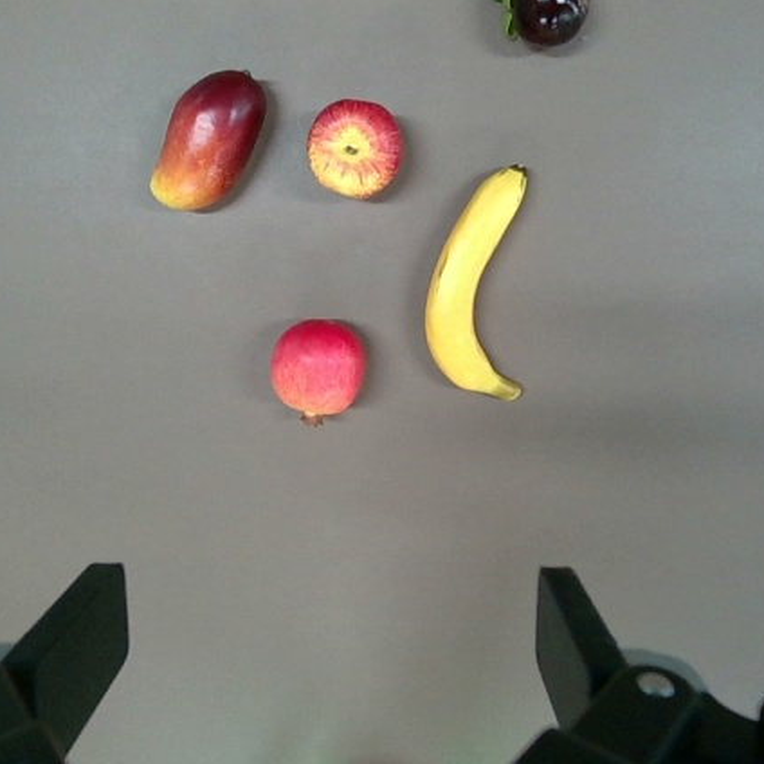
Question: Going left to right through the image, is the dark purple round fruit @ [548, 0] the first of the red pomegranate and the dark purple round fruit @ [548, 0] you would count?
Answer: no

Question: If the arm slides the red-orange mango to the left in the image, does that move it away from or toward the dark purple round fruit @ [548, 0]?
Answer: away from

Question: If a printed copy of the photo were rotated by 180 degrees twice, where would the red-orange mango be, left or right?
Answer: left

